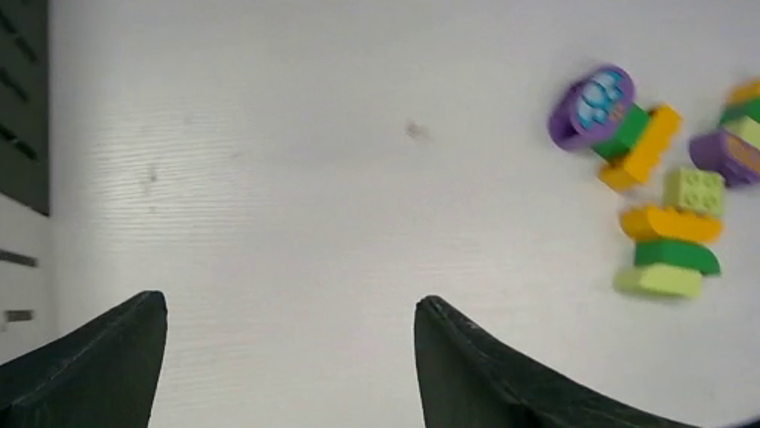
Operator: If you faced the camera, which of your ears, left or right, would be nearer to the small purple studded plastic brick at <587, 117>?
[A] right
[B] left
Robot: B
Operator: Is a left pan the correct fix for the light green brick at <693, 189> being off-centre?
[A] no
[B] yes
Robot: A
